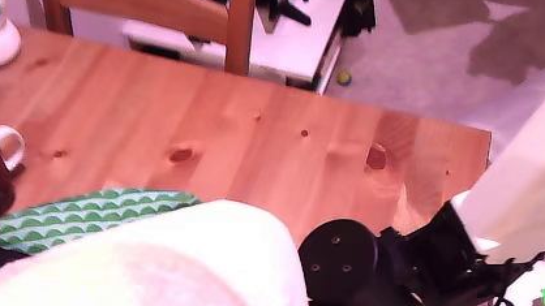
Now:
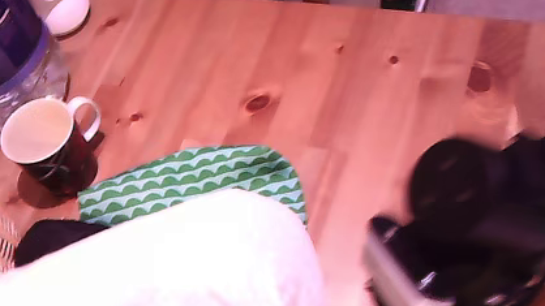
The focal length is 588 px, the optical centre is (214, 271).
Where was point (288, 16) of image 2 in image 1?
[213, 82]
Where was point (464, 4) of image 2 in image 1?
[355, 100]
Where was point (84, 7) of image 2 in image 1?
[14, 44]
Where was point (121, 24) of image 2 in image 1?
[51, 65]
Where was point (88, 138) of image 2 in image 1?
[9, 167]
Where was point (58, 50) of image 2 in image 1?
out of view
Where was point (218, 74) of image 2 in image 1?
[144, 125]
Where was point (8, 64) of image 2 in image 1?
out of view
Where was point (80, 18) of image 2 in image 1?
[9, 54]
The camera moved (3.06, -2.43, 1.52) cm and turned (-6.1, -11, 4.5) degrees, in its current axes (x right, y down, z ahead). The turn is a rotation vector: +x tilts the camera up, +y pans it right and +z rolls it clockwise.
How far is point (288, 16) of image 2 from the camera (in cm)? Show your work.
In image 1: (213, 82)
Lens distortion: small
Corrected for the turn = (213, 82) rotated by (6.1, 11, -4.5) degrees = (311, 2)
Shift in x = 311 - 288 = 23 px
Pixels from centre = 311 - 214 = 97 px
Depth = (focal length * move right - pixels from centre * move ahead) / shift = (588 * 3.06 - 97 * 1.52) / 23 = (1799.28 - 147.44) / 23 = 1651.84 / 23 = 71.8 cm
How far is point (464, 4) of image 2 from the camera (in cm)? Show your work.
In image 1: (355, 100)
Lens distortion: small
Corrected for the turn = (355, 100) rotated by (6.1, 11, -4.5) degrees = (472, -2)
Shift in x = 472 - 464 = 8 px, too small to triangulate
Depth: about 154.1 cm
